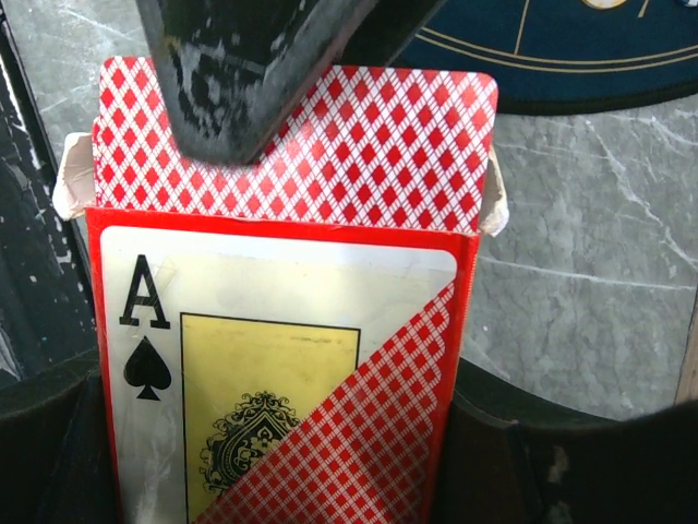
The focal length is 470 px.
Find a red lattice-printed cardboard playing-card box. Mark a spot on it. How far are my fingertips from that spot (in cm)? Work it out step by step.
Where the fingertips would meet: pixel (278, 319), depth ≈ 14.9 cm
Red lattice-printed cardboard playing-card box: pixel (283, 268), depth ≈ 7.7 cm
Ahead = object depth − fingertip depth = 7.7 − 14.9 = -7.2 cm
Right of the fingertips ≈ 0.4 cm
Down from the fingertips ≈ -1.7 cm
Total distance = √(ahead² + right² + down²) = √((-7.2)² + 0.4² + (-1.7)²) = 7.4 cm
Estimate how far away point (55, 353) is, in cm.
32.1
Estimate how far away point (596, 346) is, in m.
0.343
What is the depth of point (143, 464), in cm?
9.1
